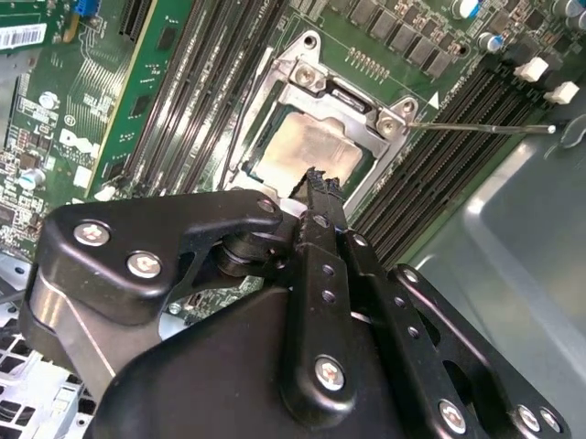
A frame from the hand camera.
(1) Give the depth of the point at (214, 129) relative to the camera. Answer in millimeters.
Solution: 176 mm.
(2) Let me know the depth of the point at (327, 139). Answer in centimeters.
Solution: 17.5 cm.
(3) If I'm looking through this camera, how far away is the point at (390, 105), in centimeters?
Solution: 17.4 cm.
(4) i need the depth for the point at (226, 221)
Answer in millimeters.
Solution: 97 mm.
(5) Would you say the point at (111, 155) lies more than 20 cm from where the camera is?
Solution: No.
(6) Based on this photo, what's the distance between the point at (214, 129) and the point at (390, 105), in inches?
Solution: 3.4 in.
